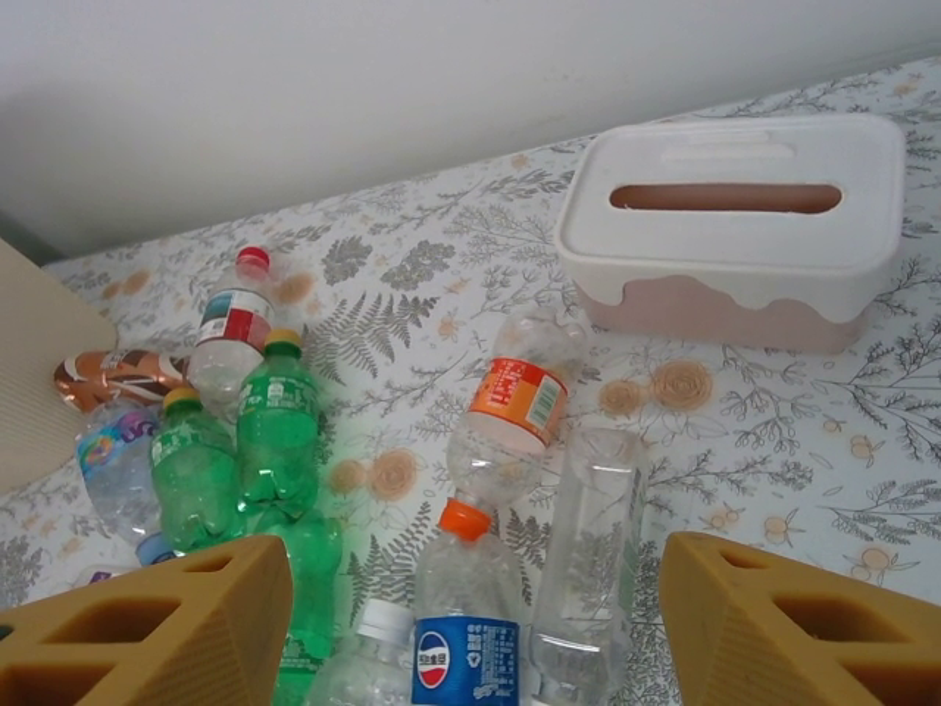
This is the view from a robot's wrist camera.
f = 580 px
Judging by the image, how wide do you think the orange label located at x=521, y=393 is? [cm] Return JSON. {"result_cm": 5.5}
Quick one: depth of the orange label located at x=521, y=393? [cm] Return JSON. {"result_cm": 36.4}
